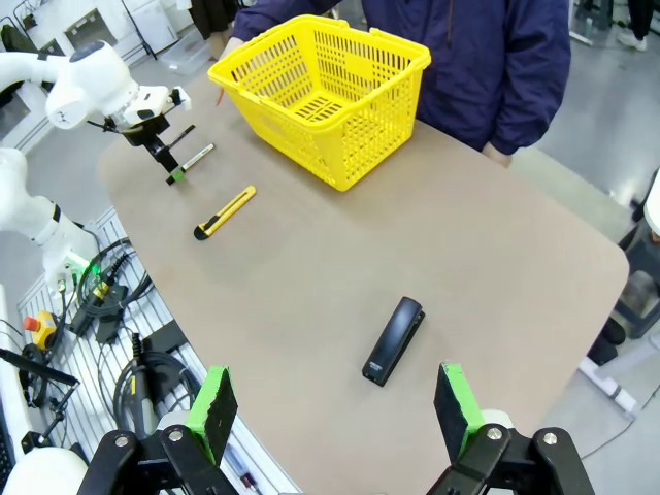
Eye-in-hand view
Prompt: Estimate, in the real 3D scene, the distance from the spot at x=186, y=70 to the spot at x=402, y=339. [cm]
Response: About 333.9 centimeters apart.

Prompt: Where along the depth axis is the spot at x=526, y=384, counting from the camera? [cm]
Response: 43.2 centimeters, roughly.

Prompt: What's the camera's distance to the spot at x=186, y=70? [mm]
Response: Its depth is about 2915 millimeters.

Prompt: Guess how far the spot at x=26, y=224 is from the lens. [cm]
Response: That's 66.5 centimeters.

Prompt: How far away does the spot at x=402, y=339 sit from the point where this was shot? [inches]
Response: Somewhere near 18.1 inches.

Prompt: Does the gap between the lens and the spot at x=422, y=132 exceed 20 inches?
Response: Yes.

